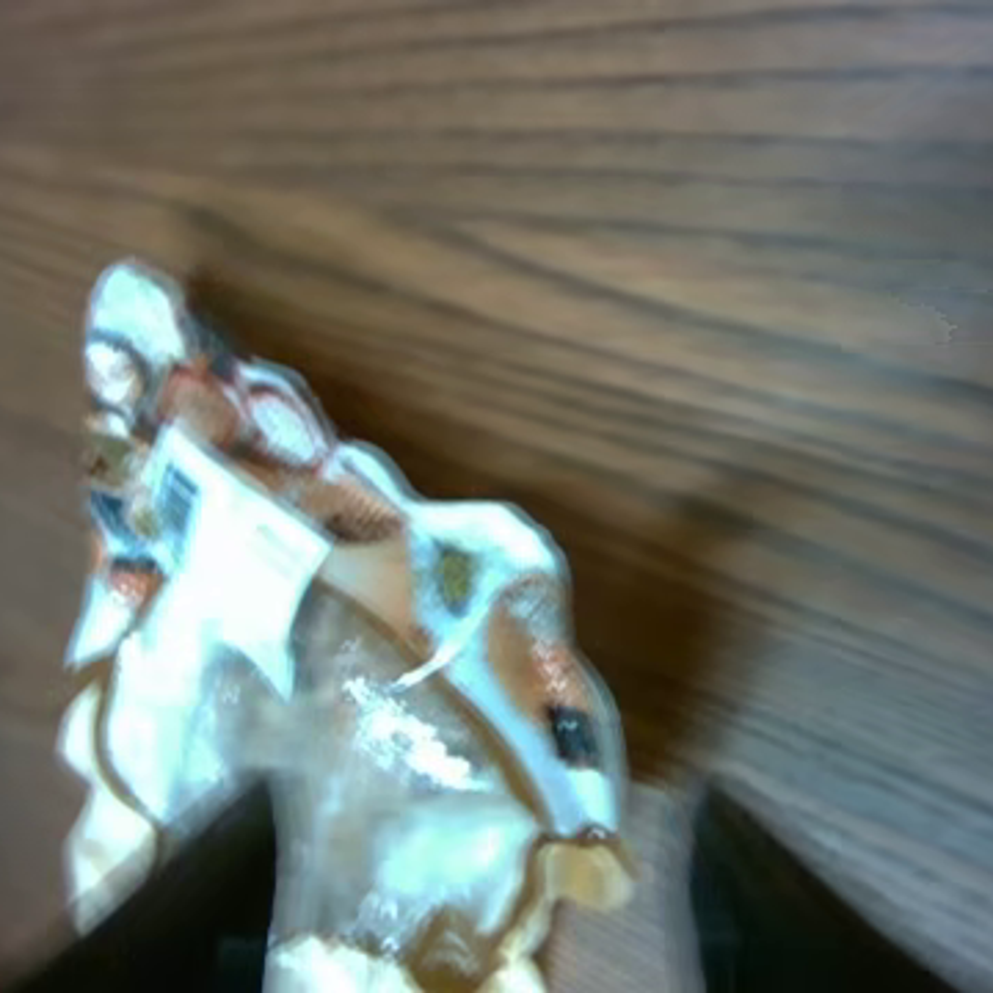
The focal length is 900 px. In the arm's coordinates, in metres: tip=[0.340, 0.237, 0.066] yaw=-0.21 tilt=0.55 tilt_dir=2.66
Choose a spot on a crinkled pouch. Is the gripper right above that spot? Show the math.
Crinkled pouch: at (326, 644)
Going straight down, the gripper lands at: (703, 587)
Error right in the image ~ -0.058 m
Error up in the image ~ -0.012 m
Image right, in the arm's axes = (cos(yaw), sin(yaw)) = (cos(-0.21), sin(-0.21)) = (0.978, -0.208)
Image up, in the arm's axes = (-sin(yaw), cos(yaw)) = (0.208, 0.978)
Move = error right * image right + error up * image up = -0.058 * (0.978, -0.208) + (-0.012) * (0.208, 0.978) = (-0.059, 0.000) m
New position = tip + move = (0.340, 0.237) + (-0.059, 0.000) = (0.281, 0.237) m
Length of the move = sqrt((-0.059)**2 + 0.000**2) = 0.059 m
Lined up (within 0.02 m)? 0.059 >= 0.02, so no
